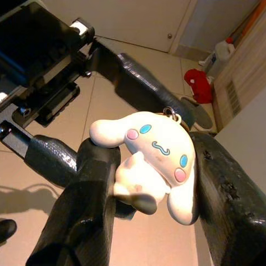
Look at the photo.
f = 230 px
Query: Determine whether the white plastic puppy-shaped keychain charm at (x=149, y=161) or the spot at pixel (x=224, y=202) is closer to the camera.
Result: The spot at pixel (x=224, y=202)
Query: From this vantage point, how far off is the spot at pixel (x=32, y=215)? No need to be exact.
Result: 813 mm
Query: How far from the spot at pixel (x=224, y=202) is the spot at pixel (x=263, y=38)? No need to be exact.
Result: 1058 mm
Query: Give me the direct distance from the spot at pixel (x=254, y=20) to the white plastic puppy-shaped keychain charm at (x=149, y=161). No need to be exact.
Result: 1254 mm
Query: Who is nearer to the camera, the spot at pixel (x=21, y=68) or the spot at pixel (x=201, y=145)?
Result: The spot at pixel (x=201, y=145)
